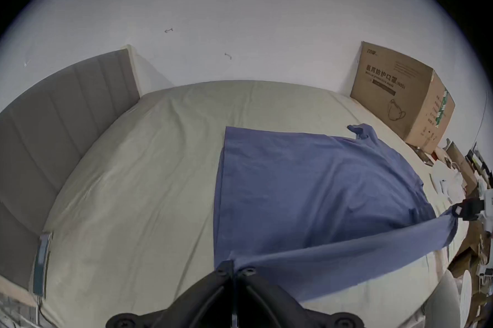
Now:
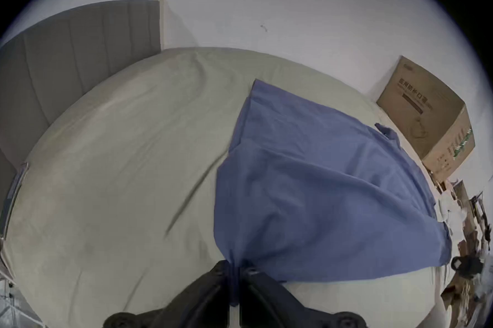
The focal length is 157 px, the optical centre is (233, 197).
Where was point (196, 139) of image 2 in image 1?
[188, 203]
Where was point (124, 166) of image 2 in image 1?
[142, 232]
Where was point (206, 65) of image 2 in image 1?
[183, 115]
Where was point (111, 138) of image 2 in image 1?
[125, 209]
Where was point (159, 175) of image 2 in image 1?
[169, 236]
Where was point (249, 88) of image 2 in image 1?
[223, 137]
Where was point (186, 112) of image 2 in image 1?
[176, 177]
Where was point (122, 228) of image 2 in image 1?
[153, 276]
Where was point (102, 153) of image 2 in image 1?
[121, 223]
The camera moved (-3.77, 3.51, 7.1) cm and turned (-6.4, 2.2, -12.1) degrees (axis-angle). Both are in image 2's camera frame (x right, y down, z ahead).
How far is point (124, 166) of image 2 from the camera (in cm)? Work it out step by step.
Match in image 1: (142, 232)
Lens distortion: too large to triangulate
Depth ~ 15.0 cm
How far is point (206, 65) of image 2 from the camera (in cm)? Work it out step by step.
Match in image 1: (183, 115)
Lens distortion: too large to triangulate
Depth ~ 35.6 cm
